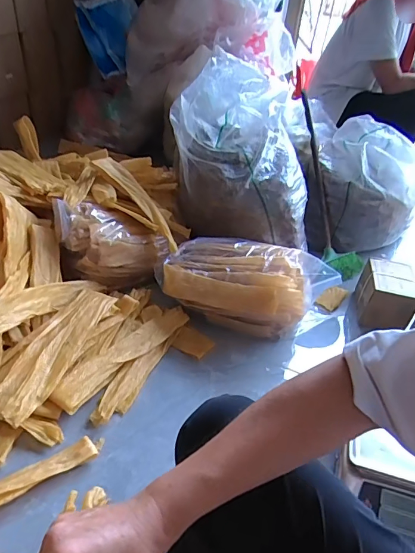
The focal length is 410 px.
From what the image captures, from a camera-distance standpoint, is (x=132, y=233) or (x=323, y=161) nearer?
(x=132, y=233)

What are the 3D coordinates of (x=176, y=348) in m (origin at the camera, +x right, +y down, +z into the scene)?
(-0.079, 0.185, 1.046)

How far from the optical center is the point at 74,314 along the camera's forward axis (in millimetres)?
981

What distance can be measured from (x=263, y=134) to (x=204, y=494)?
110.3 centimetres

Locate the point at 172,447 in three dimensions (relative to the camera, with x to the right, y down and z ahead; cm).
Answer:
(-7.4, 35.5, 84.7)

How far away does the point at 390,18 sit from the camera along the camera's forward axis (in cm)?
154.5

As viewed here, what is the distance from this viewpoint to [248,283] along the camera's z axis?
101.2 centimetres

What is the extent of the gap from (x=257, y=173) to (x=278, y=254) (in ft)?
0.83

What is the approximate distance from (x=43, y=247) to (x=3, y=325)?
26.2 cm

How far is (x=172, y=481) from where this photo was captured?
340 millimetres

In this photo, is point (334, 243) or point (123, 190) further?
point (334, 243)

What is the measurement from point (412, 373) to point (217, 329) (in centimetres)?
79.2

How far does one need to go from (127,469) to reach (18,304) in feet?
1.36

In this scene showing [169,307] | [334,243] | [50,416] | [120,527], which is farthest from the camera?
[334,243]

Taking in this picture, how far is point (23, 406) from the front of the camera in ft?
2.64

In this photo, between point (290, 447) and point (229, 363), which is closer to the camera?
point (290, 447)

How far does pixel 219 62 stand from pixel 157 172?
0.35m

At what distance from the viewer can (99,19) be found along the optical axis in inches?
78.62

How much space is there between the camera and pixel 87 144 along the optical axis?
6.039 ft

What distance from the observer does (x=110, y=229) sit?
1087 millimetres

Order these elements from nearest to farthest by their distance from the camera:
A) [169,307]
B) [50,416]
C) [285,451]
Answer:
[285,451] → [50,416] → [169,307]

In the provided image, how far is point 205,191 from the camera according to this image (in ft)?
3.86

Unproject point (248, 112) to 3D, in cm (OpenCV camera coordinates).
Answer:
(11.6, -45.7, 114.0)
